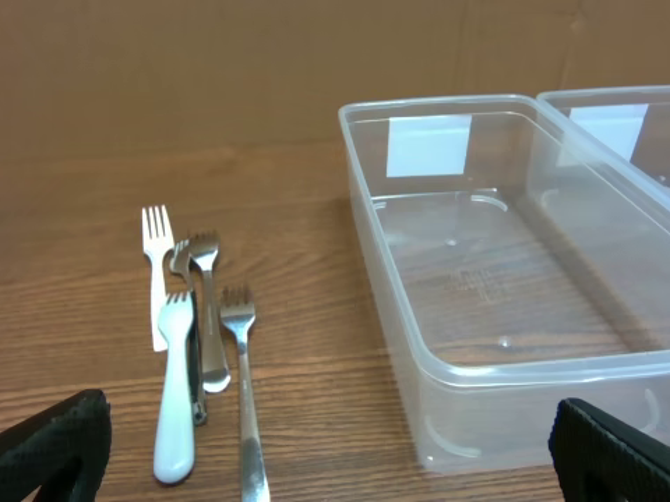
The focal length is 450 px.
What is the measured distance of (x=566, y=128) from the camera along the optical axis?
0.367m

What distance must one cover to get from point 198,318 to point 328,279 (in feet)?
0.351

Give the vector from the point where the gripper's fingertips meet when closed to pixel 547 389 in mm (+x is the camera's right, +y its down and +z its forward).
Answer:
(87, 22, 86)

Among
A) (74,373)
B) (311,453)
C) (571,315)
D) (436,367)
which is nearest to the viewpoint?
(436,367)

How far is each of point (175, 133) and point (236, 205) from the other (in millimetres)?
179

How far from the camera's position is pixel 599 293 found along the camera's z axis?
0.353 meters

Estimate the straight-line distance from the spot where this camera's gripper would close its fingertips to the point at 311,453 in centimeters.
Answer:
17.9

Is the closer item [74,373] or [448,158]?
[74,373]

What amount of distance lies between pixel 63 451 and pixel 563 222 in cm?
42.1

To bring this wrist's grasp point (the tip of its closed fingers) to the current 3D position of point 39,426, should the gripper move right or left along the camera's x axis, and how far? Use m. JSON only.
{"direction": "left", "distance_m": 0.048}

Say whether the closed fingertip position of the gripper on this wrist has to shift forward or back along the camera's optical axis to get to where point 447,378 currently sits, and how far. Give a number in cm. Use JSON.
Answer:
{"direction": "forward", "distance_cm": 8.2}

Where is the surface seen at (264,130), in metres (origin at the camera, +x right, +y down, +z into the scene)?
(-0.092, -0.158, 0.594)

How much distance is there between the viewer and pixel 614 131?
1.510 ft

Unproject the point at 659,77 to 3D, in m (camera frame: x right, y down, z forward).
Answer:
(0.448, -0.240, 0.622)

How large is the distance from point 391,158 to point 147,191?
27.1cm

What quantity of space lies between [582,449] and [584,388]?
11.2 centimetres

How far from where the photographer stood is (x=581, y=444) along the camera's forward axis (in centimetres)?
8.5

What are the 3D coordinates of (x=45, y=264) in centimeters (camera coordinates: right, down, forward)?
(-25.9, 1.2, 40.1)

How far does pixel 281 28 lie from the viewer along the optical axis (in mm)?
523

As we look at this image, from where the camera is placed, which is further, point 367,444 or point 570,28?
point 570,28

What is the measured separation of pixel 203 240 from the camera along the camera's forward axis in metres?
0.414

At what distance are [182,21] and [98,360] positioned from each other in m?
0.385

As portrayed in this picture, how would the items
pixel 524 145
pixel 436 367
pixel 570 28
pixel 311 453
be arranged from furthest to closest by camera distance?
1. pixel 570 28
2. pixel 524 145
3. pixel 311 453
4. pixel 436 367

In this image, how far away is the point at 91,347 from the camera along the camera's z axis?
322mm

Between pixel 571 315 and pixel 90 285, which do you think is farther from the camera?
pixel 90 285

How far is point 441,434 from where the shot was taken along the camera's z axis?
210 mm

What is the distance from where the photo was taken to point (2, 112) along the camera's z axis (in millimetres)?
537
